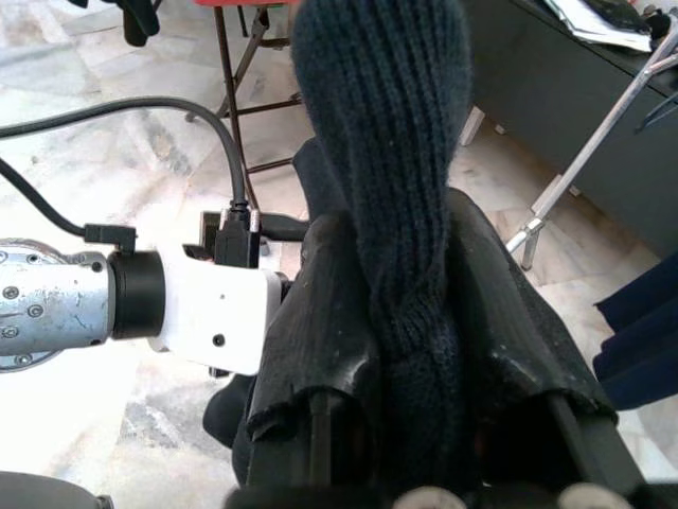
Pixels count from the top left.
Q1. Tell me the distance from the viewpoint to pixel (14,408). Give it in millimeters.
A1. 768 mm

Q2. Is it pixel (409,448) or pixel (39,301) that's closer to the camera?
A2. pixel (409,448)

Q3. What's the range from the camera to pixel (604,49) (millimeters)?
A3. 970 mm

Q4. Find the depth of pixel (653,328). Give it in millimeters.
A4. 816 mm

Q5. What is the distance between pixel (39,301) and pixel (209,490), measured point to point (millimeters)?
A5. 714 mm

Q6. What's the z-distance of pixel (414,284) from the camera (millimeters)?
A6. 60 mm

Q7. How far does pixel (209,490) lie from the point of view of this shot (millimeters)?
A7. 766 mm

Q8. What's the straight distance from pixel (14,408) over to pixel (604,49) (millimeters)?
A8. 1411 mm

